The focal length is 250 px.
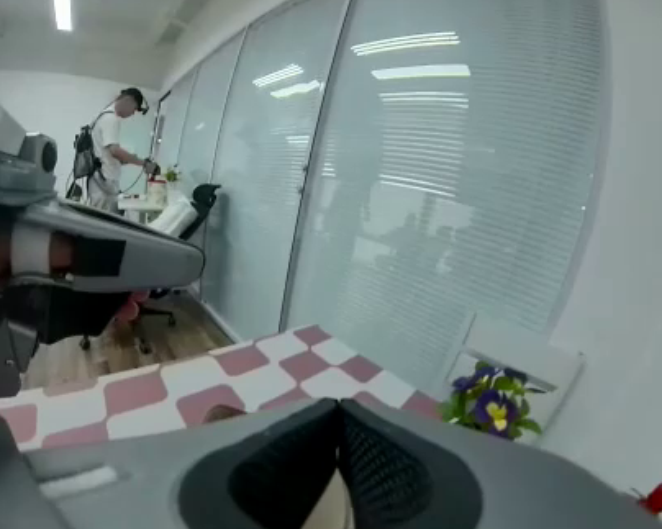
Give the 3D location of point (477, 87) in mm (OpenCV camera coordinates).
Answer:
(470, -586, 644)

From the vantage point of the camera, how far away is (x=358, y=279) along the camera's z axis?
0.98m

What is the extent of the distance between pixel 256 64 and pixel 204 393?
1.96 metres

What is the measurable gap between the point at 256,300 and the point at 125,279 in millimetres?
1419

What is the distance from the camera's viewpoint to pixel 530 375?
21.16 inches

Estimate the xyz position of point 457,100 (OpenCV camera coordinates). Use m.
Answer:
(0.416, -0.553, 0.693)

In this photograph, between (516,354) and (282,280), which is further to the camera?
(282,280)

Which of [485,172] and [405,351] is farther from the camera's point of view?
[405,351]

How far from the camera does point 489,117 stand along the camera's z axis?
635 millimetres

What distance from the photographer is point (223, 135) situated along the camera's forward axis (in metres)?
1.71

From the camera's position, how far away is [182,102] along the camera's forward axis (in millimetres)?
2439

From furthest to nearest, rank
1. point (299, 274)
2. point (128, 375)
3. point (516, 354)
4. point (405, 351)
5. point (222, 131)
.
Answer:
point (222, 131), point (299, 274), point (405, 351), point (516, 354), point (128, 375)

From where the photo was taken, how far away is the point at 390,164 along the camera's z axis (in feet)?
2.85

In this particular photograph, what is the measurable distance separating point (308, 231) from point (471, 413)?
1.02m

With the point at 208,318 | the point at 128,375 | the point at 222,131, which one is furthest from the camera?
the point at 208,318

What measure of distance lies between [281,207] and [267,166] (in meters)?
0.28

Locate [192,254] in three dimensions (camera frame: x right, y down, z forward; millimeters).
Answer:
(-82, -7, 137)

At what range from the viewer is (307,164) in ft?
3.68

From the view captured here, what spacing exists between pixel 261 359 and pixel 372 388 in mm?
199

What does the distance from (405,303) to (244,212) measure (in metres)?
1.15

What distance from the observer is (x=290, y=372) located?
15.27 inches

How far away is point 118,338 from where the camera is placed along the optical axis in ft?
4.77

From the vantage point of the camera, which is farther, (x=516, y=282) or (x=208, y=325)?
(x=208, y=325)
